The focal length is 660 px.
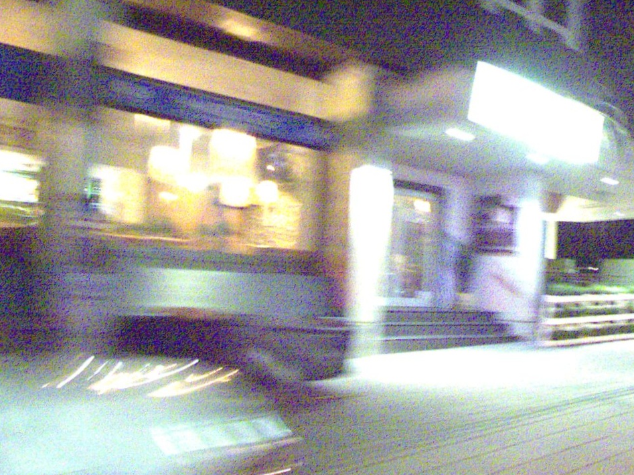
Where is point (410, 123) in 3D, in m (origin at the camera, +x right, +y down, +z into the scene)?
(1.22, -1.43, 8.72)

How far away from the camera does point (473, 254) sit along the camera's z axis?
1156 cm

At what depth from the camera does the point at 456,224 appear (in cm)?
1204

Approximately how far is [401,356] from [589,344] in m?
3.82

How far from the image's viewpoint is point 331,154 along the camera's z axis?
9.46m

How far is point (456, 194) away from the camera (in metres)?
12.0

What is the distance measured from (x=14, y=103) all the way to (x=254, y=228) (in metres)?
10.9

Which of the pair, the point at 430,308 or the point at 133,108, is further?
the point at 430,308

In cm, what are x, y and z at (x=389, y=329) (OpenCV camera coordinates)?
(106, 128, 952)

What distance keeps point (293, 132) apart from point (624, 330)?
7.22m

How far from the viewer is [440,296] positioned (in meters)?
11.7

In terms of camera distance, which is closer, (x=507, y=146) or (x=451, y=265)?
(x=507, y=146)

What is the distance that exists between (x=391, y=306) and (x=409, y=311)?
0.33m

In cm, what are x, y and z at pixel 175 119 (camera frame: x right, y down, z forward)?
(-178, -143, 854)

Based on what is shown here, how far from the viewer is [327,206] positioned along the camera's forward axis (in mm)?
9433

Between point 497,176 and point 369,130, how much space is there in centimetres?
374

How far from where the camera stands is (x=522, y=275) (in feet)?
36.4

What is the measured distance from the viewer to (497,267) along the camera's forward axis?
37.9 feet

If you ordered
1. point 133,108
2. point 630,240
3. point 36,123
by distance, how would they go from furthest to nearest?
point 630,240
point 133,108
point 36,123

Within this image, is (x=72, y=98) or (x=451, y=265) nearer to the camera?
(x=72, y=98)

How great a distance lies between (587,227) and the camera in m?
34.3

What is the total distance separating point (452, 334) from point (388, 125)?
127 inches

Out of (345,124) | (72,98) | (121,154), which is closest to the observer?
(72,98)
